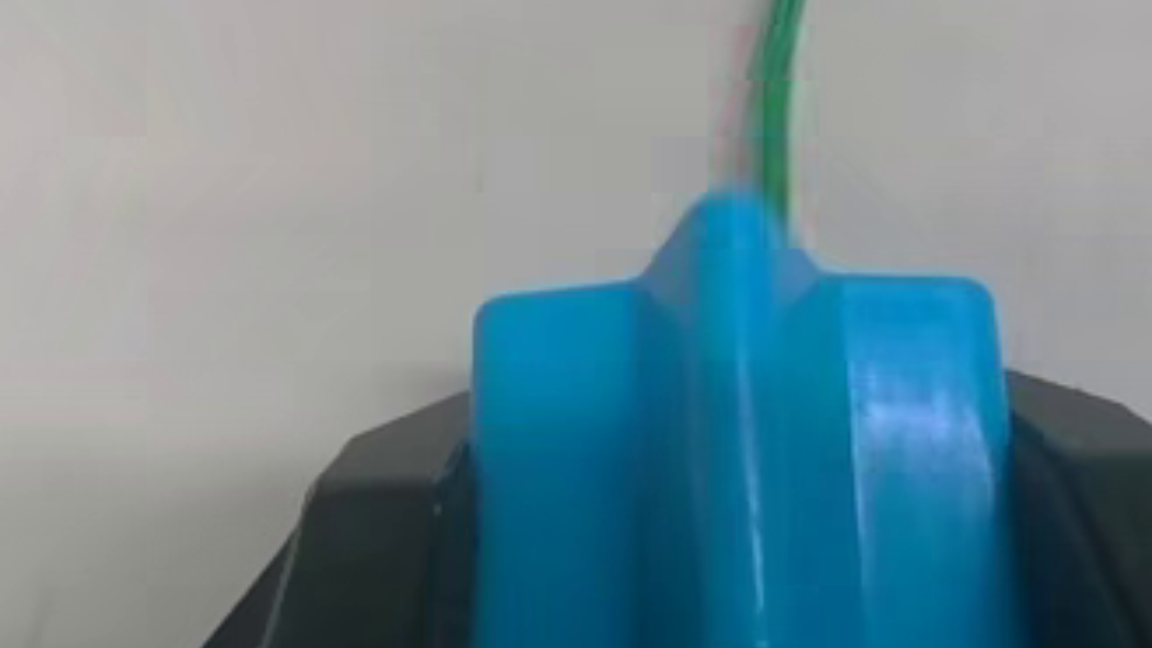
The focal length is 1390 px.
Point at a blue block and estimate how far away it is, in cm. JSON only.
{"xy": [747, 569], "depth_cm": 7.0}
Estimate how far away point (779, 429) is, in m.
0.075
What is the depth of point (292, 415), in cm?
11.2
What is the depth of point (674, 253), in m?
0.083
